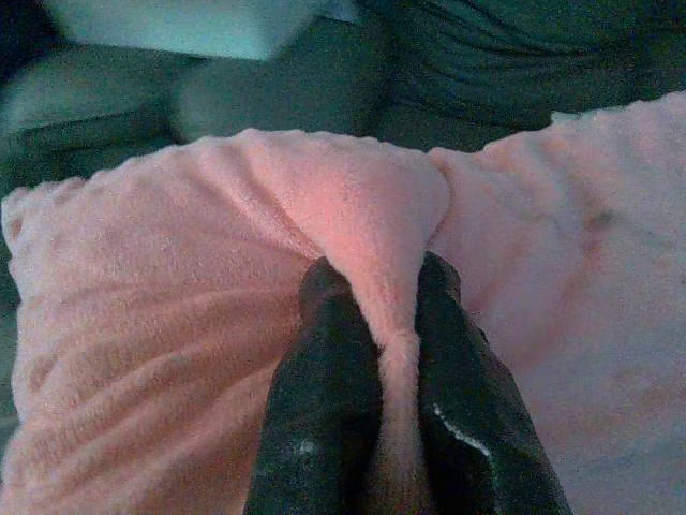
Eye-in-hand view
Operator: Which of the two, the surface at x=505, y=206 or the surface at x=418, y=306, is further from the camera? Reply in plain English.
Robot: I'd go with the surface at x=505, y=206.
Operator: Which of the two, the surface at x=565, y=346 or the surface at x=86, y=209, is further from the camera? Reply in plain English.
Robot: I'd go with the surface at x=86, y=209.
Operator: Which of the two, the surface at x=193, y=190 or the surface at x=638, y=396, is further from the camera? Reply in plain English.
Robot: I'd go with the surface at x=193, y=190.
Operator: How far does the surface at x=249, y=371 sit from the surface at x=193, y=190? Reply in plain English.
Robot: About 56 mm apart.
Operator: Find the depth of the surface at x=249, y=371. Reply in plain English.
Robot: About 93 mm.
